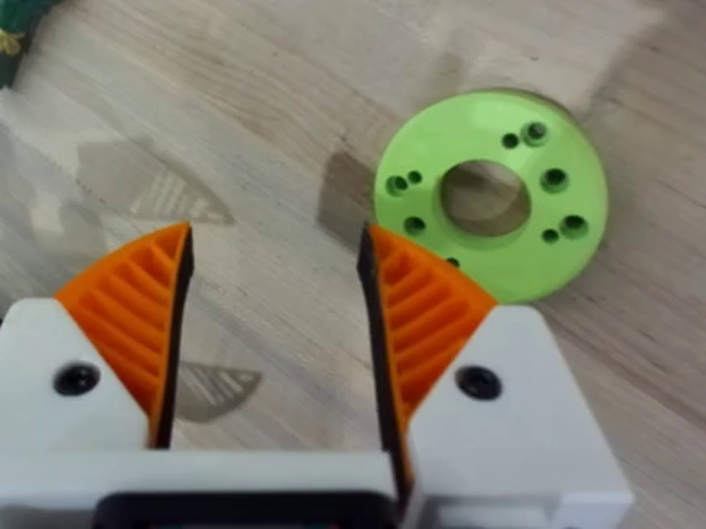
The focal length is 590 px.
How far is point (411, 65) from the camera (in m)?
0.26
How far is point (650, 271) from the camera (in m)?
0.24
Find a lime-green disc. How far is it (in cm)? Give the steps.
Location: (510, 129)
Edges: (406, 124), (595, 246)
Size in the image = √((595 - 406)² + (246 - 124)²) = 225 px
Actual size ≈ 8.9 cm
Depth = focal length × actual size / size in the image = 590 × 8.9 / 225 = 23.3 cm
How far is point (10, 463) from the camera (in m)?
0.10
